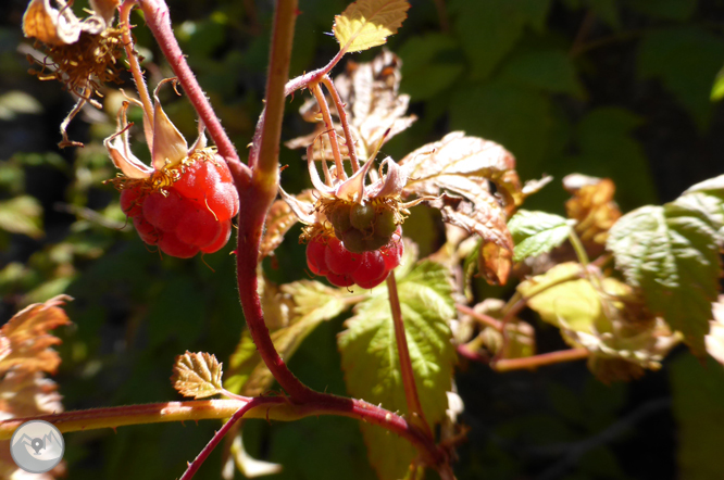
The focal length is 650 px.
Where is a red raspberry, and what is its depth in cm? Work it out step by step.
Pixel: (186, 210)
Endpoints: (136, 227), (237, 193)
Size in the image = √((237 − 136)² + (227 − 193)²) = 107 px
Real size ≈ 1.3 cm
Depth = focal length × real size ÷ size in the image = 650 × 1.3 ÷ 107 = 7.9 cm
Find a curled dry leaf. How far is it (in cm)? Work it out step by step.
Pixel: (474, 190)
Endpoints: (438, 141), (509, 274)
Size in the image = √((509 − 438)² + (274 − 141)²) = 151 px
Real size ≈ 2.3 cm
Depth = focal length × real size ÷ size in the image = 650 × 2.3 ÷ 151 = 9.9 cm
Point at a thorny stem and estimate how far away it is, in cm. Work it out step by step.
Pixel: (404, 357)
Endpoints: (389, 273), (431, 436)
Size in the image = √((431 − 389)² + (436 − 273)²) = 168 px
Real size ≈ 2.5 cm
Depth = focal length × real size ÷ size in the image = 650 × 2.5 ÷ 168 = 9.7 cm
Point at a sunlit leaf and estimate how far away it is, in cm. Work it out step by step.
Pixel: (671, 265)
Endpoints: (641, 207), (704, 352)
Size in the image = √((704 − 641)² + (352 − 207)²) = 158 px
Real size ≈ 2.4 cm
Depth = focal length × real size ÷ size in the image = 650 × 2.4 ÷ 158 = 9.9 cm
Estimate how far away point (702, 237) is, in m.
0.101
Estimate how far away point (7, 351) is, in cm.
9.1
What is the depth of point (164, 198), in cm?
7.8
